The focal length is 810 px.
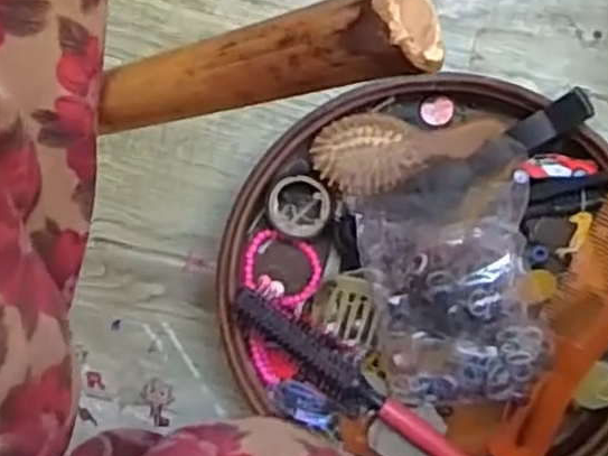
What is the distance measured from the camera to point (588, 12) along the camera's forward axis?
564 mm

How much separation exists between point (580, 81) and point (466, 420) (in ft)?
0.830

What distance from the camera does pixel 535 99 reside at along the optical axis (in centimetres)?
52.1

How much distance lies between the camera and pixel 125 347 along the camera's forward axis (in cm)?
64.1

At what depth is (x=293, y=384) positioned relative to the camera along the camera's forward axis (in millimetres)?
597

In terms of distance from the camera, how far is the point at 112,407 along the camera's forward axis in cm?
64.0

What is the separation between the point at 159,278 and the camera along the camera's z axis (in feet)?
2.079

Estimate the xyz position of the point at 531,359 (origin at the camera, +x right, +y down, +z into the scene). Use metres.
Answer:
(0.150, 0.085, 0.550)

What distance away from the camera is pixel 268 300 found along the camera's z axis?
601 mm

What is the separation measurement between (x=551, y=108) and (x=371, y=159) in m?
0.123

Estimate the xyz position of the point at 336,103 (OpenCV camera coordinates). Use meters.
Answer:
(0.022, -0.088, 0.555)

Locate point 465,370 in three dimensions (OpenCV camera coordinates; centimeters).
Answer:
(10.9, 9.5, 56.5)

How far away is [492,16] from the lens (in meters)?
0.574

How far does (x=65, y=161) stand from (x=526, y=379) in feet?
1.234

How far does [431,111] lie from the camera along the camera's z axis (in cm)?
57.0

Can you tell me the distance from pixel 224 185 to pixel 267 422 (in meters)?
0.273

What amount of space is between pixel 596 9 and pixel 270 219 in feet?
0.900
